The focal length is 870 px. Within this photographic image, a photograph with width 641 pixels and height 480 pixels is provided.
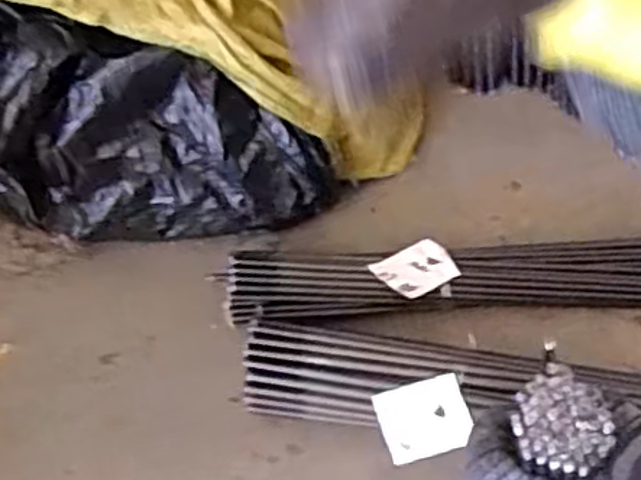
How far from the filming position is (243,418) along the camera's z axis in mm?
998

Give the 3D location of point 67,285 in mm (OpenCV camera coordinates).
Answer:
(-304, 58, 1123)

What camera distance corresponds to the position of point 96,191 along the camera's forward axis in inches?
42.68

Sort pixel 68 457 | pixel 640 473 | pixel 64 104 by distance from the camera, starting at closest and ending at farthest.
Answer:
pixel 640 473 → pixel 68 457 → pixel 64 104

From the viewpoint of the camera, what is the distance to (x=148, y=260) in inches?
45.08

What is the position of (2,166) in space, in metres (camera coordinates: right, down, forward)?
(-0.373, -0.085, 1.114)

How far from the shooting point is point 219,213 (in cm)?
110.5

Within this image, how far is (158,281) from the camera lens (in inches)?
44.20

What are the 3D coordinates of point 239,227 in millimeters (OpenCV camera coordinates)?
(-97, -14, 1122)

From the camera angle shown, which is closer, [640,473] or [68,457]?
[640,473]

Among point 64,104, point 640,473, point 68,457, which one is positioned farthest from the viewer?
point 64,104

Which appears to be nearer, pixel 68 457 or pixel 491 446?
pixel 491 446

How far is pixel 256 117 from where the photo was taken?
1064 mm

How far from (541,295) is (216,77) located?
46.4cm

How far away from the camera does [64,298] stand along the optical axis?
43.77 inches

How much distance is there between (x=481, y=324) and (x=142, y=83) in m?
0.488

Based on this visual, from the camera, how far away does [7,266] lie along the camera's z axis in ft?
3.741

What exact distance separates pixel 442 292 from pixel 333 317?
0.440 ft

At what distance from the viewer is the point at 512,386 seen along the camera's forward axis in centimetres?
90.8

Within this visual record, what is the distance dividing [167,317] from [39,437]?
194 millimetres

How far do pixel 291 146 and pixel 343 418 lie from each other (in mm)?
339

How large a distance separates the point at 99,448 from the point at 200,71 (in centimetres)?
44.0
